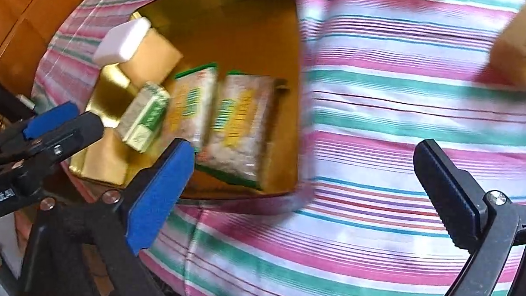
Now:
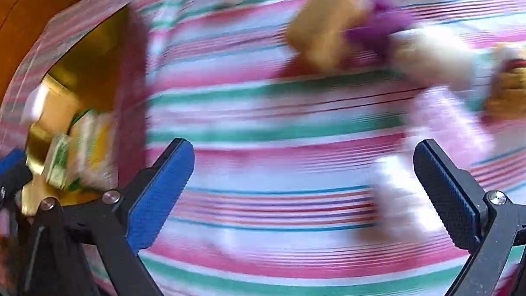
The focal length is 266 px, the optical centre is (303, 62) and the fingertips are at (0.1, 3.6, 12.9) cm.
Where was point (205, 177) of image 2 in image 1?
[397, 175]
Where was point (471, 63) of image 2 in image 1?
out of view
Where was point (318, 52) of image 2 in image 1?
out of view
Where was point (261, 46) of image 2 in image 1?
[452, 44]
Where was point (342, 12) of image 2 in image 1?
out of view
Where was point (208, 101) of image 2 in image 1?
[399, 89]
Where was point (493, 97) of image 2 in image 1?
out of view
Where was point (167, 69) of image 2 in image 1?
[335, 42]
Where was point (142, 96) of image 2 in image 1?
[301, 65]
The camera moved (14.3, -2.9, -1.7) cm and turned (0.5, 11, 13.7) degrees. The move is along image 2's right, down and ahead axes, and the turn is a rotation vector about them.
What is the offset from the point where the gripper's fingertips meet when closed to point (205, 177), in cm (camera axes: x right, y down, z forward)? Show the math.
In image 1: (397, 175)
Lens distortion: too large to triangulate
Depth ≈ 20.8 cm
Right of the camera ≈ -8.7 cm
Down from the camera ≈ 10.1 cm
Offset = (right, down, depth) - fingertips = (-8.7, 10.1, 20.8) - (0.1, 3.6, 12.9) = (-8.8, 6.5, 7.9) cm
Would the fingertips close on that exact spot? no
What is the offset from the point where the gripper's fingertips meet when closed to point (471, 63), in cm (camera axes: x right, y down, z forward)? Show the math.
In image 1: out of view, so can't triangulate
Depth ≈ 17.9 cm
Right of the camera ≈ 13.3 cm
Down from the camera ≈ 0.1 cm
Offset = (right, down, depth) - fingertips = (13.3, 0.1, 17.9) - (0.1, 3.6, 12.9) = (13.2, -3.5, 5.0) cm
Would the fingertips close on that exact spot? no
